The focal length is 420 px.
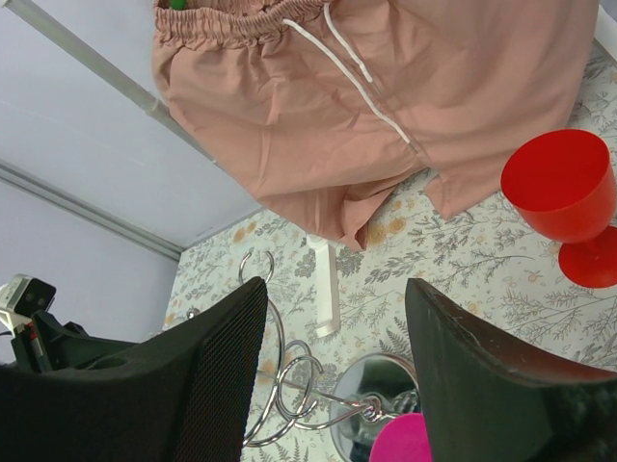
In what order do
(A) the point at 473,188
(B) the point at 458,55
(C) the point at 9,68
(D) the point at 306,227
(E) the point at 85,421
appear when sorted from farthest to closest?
(C) the point at 9,68 > (D) the point at 306,227 > (A) the point at 473,188 > (B) the point at 458,55 > (E) the point at 85,421

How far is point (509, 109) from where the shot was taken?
456 mm

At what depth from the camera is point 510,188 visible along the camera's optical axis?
357 millimetres

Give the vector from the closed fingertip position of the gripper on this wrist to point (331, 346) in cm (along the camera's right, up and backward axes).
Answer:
(2.4, -15.2, -47.2)

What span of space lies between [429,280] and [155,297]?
0.748 meters

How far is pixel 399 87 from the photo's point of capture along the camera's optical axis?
1.531ft

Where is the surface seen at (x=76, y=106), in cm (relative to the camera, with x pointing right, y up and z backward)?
(-40.3, 21.7, -75.4)

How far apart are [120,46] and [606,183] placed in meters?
0.667

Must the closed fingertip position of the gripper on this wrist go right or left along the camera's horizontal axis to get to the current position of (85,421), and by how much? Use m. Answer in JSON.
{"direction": "left", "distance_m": 0.037}

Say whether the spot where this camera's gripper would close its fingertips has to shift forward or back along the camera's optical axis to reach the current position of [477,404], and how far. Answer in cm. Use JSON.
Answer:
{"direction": "back", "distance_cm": 7.7}

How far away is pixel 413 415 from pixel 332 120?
1.165ft

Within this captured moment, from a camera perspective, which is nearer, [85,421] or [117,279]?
[85,421]

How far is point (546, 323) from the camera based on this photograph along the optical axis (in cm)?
43.1

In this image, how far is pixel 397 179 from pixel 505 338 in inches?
22.44

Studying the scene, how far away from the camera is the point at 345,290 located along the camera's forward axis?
655mm

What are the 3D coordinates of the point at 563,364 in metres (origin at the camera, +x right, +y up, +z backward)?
(0.045, -0.024, -0.070)

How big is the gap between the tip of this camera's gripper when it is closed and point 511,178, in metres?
0.281

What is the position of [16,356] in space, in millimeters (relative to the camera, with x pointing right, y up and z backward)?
(-287, -125, -428)

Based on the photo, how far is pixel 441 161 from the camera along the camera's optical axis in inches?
21.73

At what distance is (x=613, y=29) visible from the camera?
0.512 m

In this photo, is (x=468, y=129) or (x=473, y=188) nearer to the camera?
(x=468, y=129)

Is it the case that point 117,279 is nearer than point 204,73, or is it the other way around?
point 204,73

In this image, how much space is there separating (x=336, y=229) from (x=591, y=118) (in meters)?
0.382

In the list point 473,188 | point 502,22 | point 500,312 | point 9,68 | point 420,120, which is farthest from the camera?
point 9,68

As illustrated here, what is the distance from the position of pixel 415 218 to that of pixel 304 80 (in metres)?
0.275

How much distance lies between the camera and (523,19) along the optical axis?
14.83 inches

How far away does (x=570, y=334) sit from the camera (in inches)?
16.17
